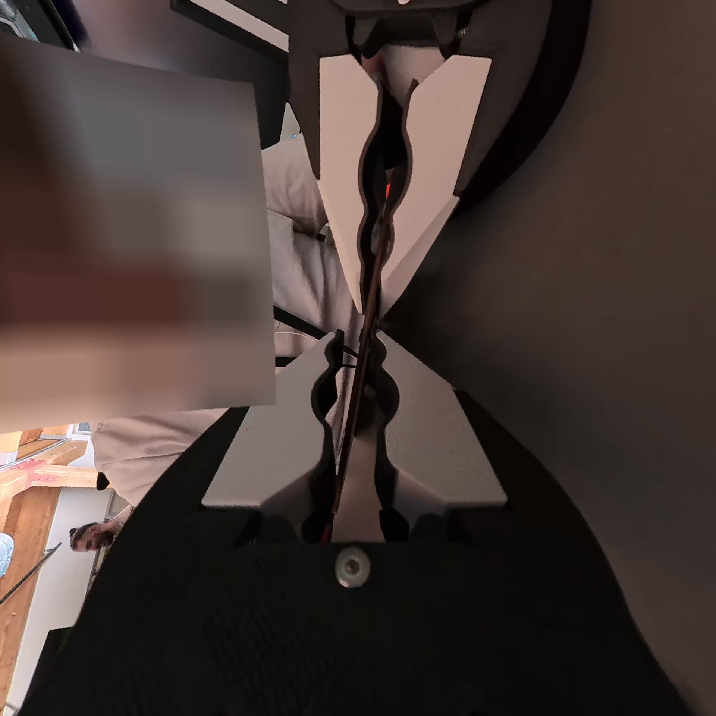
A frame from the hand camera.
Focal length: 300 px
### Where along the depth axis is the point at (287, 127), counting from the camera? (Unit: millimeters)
1996

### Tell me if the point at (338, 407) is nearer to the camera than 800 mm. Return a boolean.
true

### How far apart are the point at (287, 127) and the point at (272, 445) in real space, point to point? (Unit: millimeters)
2510

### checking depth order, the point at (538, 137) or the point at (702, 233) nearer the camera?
point at (702, 233)

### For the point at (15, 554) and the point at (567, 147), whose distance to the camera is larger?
point at (15, 554)

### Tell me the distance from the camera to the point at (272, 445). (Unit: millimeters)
77

